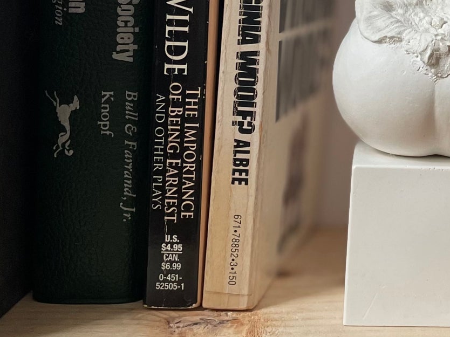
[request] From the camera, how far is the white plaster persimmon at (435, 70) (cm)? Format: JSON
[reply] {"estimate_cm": 39.3}
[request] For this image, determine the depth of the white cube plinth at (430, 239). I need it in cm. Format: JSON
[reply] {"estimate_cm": 40.1}
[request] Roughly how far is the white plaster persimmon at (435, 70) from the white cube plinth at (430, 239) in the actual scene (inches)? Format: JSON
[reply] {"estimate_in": 1.9}
